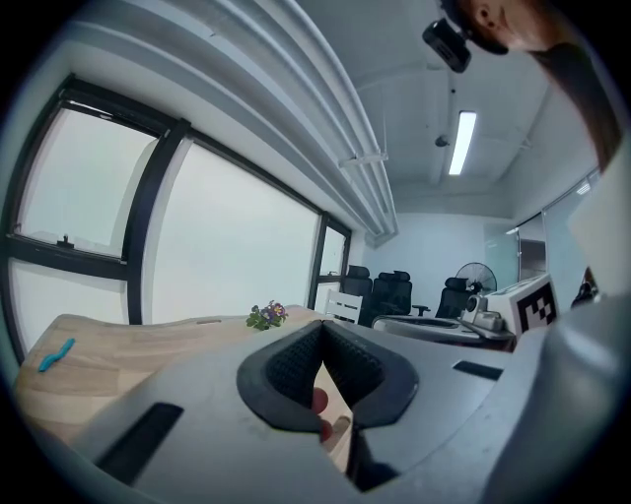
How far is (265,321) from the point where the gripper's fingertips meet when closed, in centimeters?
51.0

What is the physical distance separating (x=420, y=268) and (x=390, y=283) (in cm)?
95.1

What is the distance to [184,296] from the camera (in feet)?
2.496

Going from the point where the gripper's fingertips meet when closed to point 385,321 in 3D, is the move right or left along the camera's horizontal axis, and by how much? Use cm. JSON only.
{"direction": "right", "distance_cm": 5.8}

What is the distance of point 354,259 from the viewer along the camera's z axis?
2.528 metres

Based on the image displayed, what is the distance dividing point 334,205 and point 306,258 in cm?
71.5

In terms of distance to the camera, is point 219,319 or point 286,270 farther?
point 286,270

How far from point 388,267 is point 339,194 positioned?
2.209 meters

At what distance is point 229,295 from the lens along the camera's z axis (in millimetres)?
1033

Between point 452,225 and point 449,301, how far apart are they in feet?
6.303

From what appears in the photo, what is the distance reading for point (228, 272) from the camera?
1022 mm

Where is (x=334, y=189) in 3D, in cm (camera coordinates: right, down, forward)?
(19.6, -67.4, 157.3)

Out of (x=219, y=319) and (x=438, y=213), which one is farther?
(x=438, y=213)

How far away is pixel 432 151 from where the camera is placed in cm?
199.0

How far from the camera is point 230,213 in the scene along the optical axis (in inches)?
39.36

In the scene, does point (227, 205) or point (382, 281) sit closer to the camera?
point (227, 205)

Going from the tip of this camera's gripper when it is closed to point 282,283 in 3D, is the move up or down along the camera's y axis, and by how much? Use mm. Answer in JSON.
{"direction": "down", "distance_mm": 290}

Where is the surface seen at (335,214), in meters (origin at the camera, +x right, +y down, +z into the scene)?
(0.251, -0.485, 1.955)

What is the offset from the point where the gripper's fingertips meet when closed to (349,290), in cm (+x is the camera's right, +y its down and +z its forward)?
(43.7, 50.8, 186.1)

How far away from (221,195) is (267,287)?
890 millimetres

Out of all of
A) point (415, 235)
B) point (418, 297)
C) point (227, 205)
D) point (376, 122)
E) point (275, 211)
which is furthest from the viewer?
point (415, 235)

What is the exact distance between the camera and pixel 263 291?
131.1cm

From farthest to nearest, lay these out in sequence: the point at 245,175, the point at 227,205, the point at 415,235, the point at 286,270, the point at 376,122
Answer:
the point at 415,235 > the point at 376,122 > the point at 286,270 > the point at 245,175 > the point at 227,205

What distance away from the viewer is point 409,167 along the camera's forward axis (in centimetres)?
264.1

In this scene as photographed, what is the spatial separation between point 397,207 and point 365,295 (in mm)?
2443

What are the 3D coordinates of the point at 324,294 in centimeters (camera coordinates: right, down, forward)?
(11.4, 65.2, 210.2)

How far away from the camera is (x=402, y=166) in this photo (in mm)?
2673
